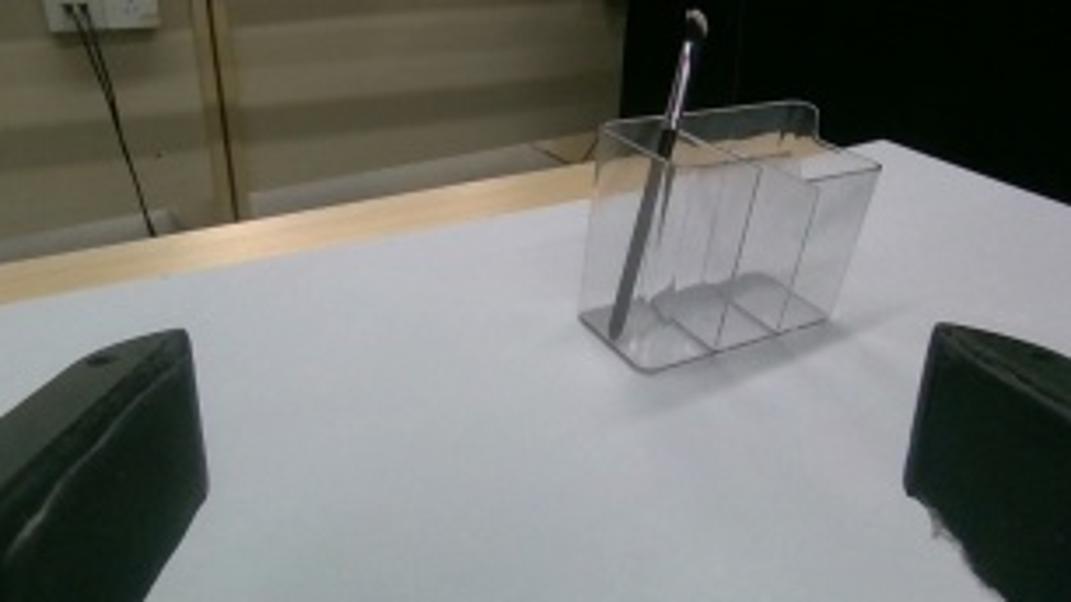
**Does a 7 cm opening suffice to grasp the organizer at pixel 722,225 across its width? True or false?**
False.

